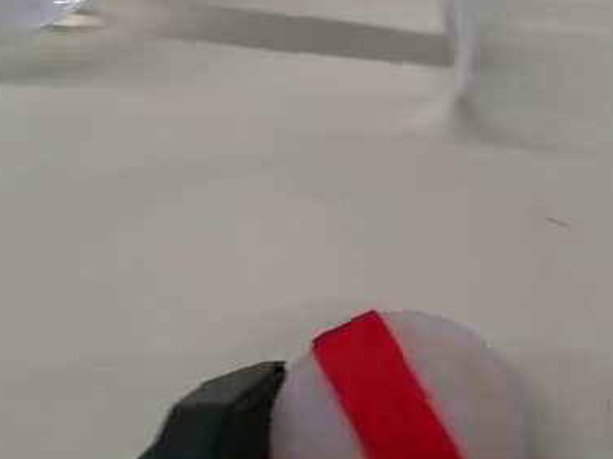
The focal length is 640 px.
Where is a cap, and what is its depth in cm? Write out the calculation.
Position in the image: (398, 446)
Endpoints: (270, 451), (529, 451)
Size in the image = 529 - 270 = 259 px
Physical size ~ 3.5 cm
Depth = focal length * physical size / size in the image = 640 * 3.5 / 259 = 8.6 cm
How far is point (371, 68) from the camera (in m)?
0.162
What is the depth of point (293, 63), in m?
0.161
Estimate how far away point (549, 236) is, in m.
0.130
